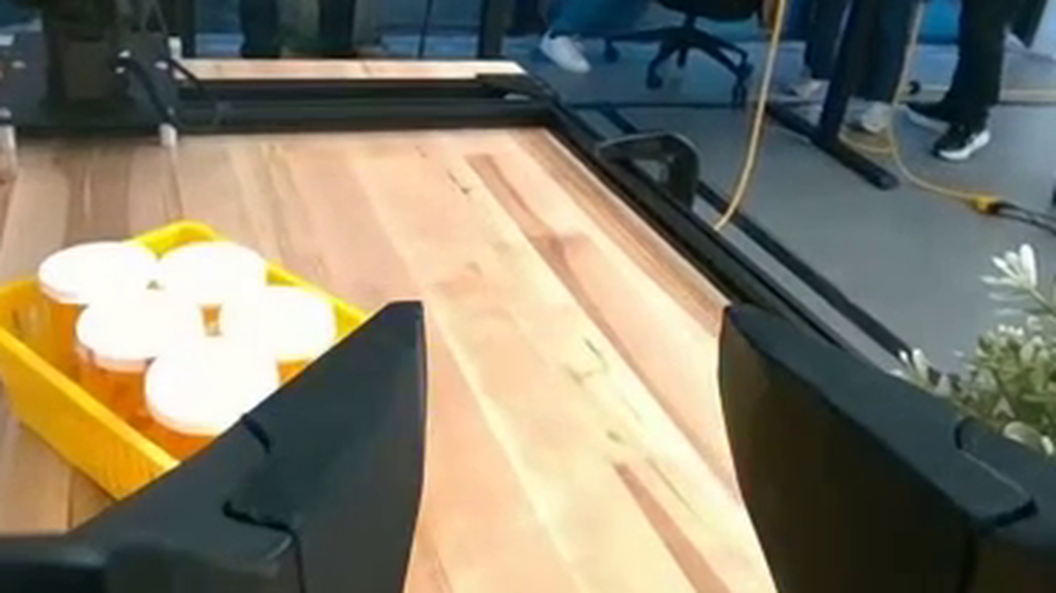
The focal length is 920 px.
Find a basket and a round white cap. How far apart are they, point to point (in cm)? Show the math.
Basket: at (105, 448), depth ≈ 32.5 cm
Round white cap: at (212, 274), depth ≈ 38.3 cm
Gap in the image plane ≈ 6.0 cm
Depth gap = 38.3 − 32.5 = 5.8 cm
Total distance = √(gap in the image plane² + depth gap²) = √(6.0² + 5.8²) = 8.3 cm
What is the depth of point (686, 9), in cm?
326.0
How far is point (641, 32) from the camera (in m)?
3.487
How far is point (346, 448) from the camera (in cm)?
7.0
